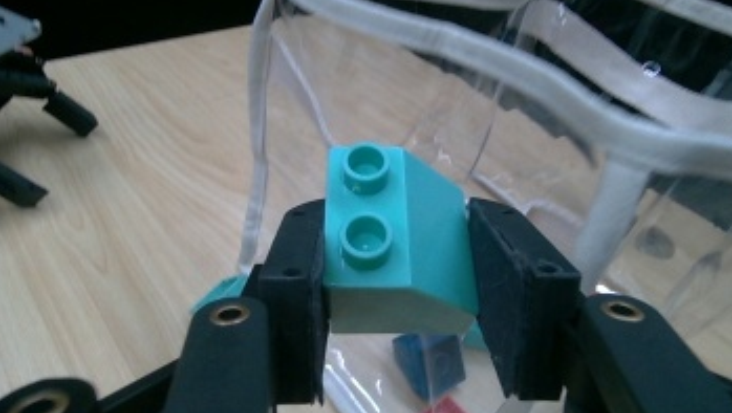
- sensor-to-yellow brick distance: not in frame
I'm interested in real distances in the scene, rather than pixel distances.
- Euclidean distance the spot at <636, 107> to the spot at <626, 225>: 231 millimetres
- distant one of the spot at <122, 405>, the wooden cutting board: no wooden cutting board in this image
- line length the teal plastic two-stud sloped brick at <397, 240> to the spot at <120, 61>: 541 millimetres
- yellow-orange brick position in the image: yellow-orange brick not found
